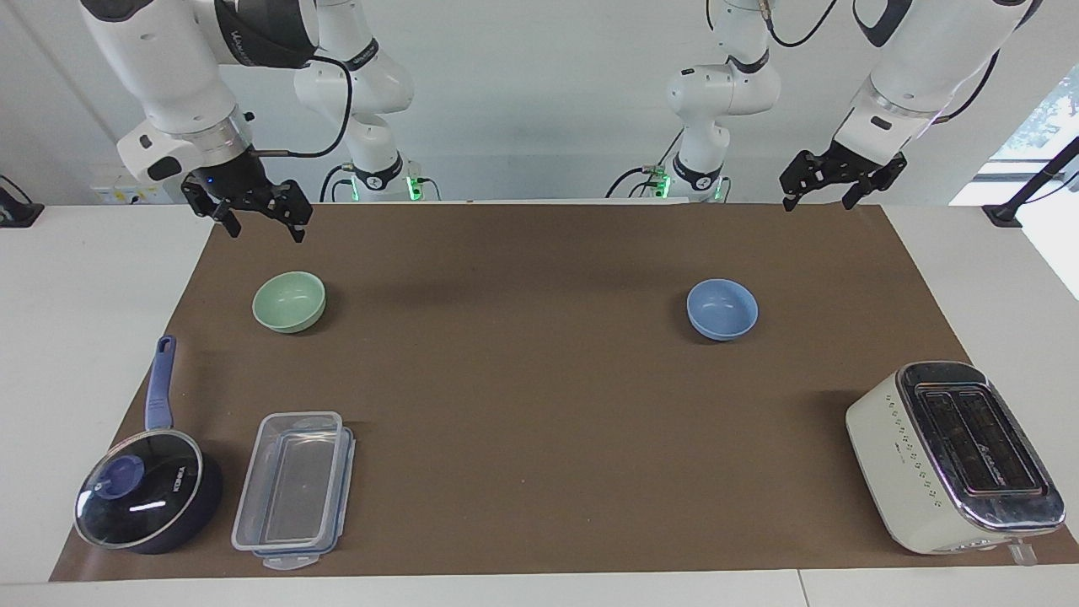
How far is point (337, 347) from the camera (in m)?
1.006
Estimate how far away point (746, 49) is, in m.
1.034
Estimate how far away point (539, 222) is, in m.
1.215
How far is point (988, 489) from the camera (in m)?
0.710
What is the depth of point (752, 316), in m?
1.020
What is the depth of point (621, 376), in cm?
98.4
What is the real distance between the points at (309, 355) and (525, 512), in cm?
50.7
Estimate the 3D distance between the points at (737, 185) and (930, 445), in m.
1.496
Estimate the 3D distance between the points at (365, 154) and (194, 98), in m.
0.720
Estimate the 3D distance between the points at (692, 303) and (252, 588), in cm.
89.4
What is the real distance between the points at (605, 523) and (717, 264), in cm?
61.2
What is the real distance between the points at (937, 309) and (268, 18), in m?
1.290
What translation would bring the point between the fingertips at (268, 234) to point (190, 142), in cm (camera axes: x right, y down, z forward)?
2.1, -7.2, -19.5
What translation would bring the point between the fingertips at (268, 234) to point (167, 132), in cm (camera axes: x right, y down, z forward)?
0.4, -7.8, -20.6
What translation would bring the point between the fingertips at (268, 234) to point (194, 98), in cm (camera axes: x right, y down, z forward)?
4.3, -10.7, -22.4
